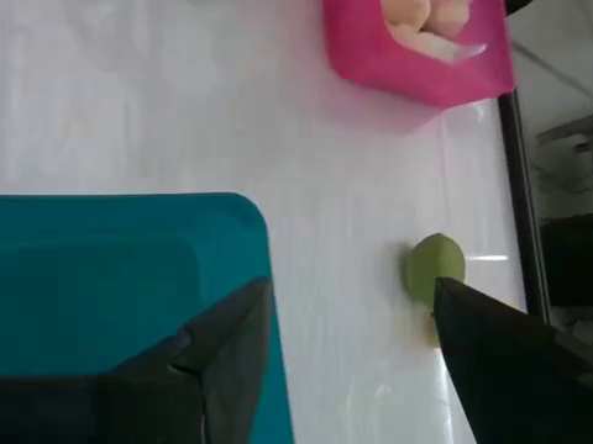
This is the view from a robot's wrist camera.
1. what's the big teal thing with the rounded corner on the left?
It looks like a shallow tray or bin.
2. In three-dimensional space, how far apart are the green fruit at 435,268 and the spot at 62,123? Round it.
27 cm.
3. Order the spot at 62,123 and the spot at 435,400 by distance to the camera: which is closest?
The spot at 62,123.
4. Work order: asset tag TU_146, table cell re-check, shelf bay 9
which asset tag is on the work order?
The asset tag is TU_146.
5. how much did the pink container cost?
I can't tell what the pink container cost from a photo.
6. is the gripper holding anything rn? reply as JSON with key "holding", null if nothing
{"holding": null}
